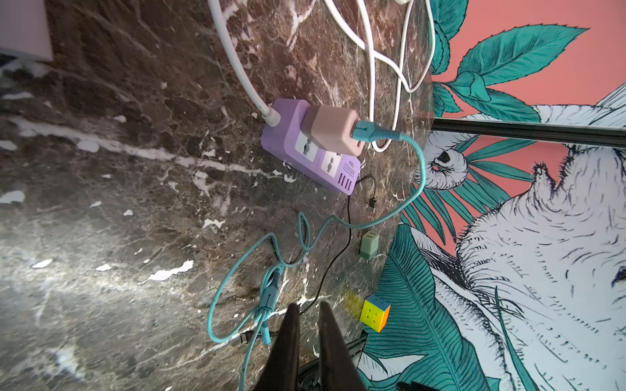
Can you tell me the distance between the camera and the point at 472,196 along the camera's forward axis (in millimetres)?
698

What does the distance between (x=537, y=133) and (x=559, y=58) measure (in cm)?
24.0

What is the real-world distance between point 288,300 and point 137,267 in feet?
0.663

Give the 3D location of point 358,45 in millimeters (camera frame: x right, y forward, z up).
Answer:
(69, 295, 182)

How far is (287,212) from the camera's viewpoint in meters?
0.259

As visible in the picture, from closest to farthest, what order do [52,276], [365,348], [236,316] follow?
[52,276] → [236,316] → [365,348]

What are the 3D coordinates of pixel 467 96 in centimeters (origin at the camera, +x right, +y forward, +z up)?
(49.3, 67.6, 27.0)

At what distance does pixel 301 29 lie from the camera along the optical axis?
21.2 cm

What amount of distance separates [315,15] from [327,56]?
0.039 metres

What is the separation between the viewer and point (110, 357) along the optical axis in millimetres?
148

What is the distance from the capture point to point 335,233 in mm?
369

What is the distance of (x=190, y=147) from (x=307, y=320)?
321 millimetres

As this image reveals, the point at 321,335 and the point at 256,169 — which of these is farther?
the point at 256,169

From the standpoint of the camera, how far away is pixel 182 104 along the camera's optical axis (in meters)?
0.148

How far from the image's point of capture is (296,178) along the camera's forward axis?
0.259 meters

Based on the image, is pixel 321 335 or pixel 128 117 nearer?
pixel 321 335

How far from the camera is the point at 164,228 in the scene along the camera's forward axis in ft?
0.514

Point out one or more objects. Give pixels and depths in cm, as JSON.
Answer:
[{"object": "purple power strip", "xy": [286, 128], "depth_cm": 18.9}, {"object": "pink adapter", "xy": [333, 130], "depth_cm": 17.6}]
